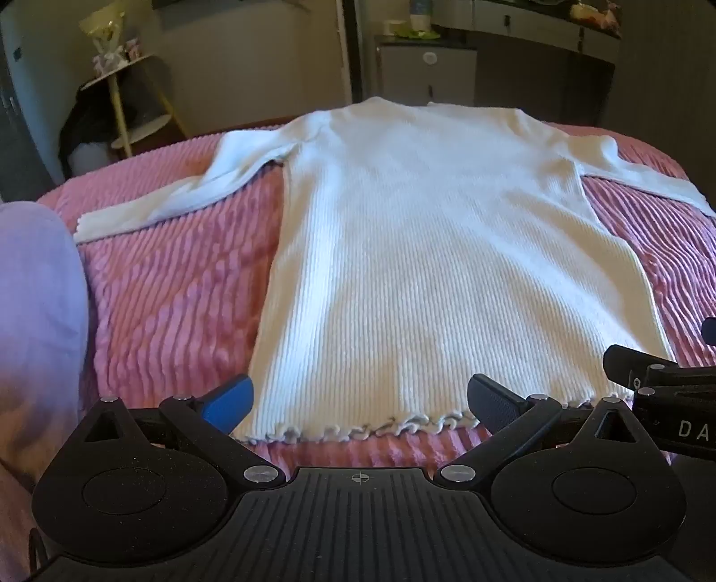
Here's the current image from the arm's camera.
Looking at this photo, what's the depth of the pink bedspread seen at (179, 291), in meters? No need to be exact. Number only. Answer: 0.32
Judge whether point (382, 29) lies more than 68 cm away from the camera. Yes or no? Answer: yes
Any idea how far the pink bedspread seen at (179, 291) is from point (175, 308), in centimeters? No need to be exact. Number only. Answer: 2
